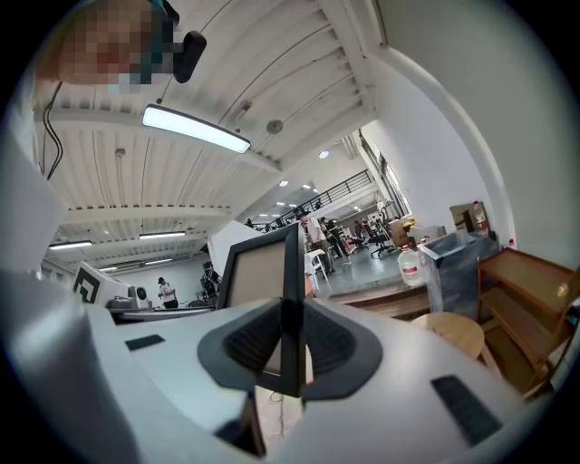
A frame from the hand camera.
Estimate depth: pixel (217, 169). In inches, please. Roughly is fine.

82 in, roughly.

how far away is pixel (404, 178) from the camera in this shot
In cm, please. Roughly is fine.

Its depth is about 204 cm.

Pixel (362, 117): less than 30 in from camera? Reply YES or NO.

NO

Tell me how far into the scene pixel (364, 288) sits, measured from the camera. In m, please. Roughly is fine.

It's roughly 1.99 m from the lens.

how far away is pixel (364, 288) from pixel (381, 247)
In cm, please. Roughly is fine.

I get 182 cm.

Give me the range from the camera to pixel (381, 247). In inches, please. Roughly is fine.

It's about 129 in away.

